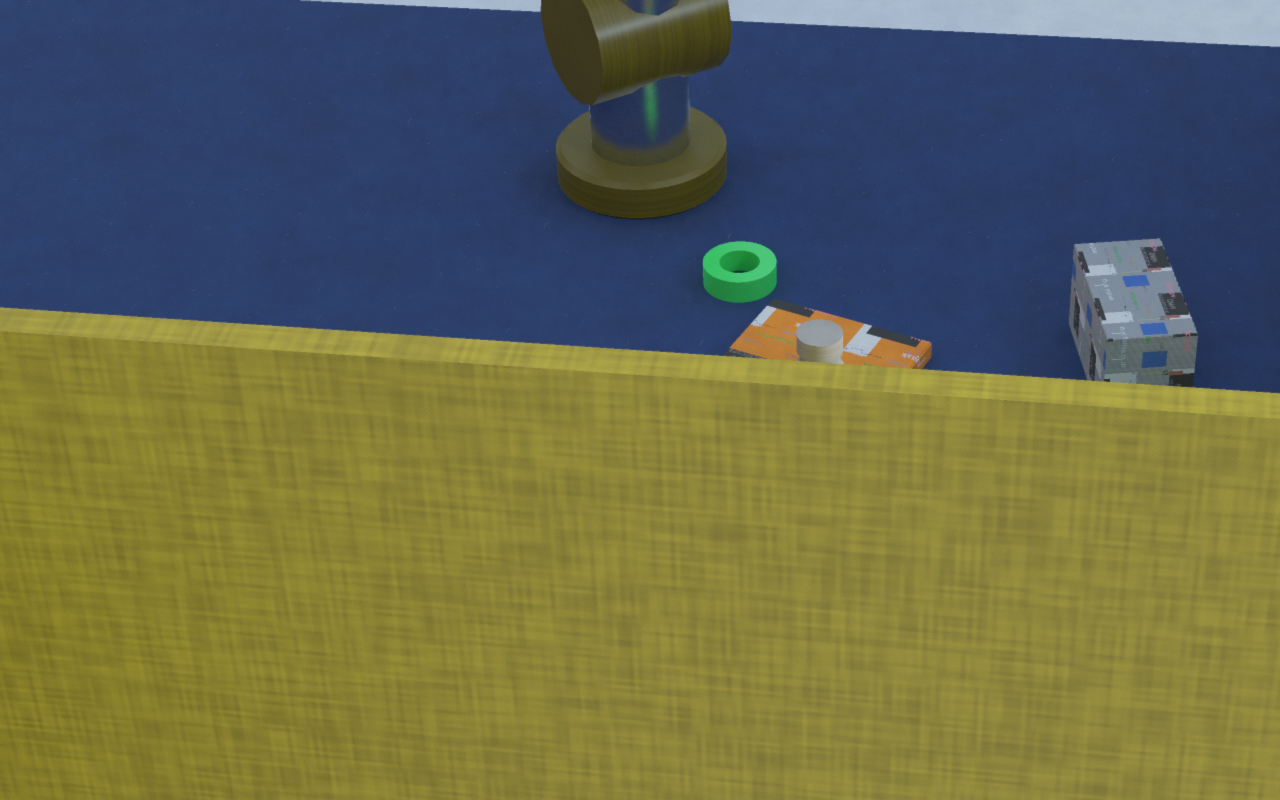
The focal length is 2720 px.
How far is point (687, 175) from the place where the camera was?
2.208 metres

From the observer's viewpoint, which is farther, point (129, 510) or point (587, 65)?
point (587, 65)

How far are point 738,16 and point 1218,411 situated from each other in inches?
103.88

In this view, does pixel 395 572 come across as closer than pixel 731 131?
Yes

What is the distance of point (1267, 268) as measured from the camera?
83.80 inches

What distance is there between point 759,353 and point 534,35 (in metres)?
0.560

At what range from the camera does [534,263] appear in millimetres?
2174

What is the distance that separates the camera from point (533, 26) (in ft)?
8.169

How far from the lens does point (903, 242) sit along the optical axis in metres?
2.178

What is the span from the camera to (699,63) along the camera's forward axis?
7.153ft

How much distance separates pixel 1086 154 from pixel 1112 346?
37.8 cm

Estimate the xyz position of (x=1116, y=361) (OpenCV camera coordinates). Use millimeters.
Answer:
(341, -28, 1946)

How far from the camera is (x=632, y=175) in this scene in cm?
220.9

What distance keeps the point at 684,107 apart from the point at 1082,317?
394 millimetres

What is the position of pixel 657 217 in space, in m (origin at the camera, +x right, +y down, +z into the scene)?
(0.014, -0.149, 2.219)

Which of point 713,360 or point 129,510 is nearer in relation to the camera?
point 713,360

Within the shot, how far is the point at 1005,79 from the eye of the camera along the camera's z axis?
2.380m

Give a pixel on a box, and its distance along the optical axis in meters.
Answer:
(1131, 315), 1.956 meters
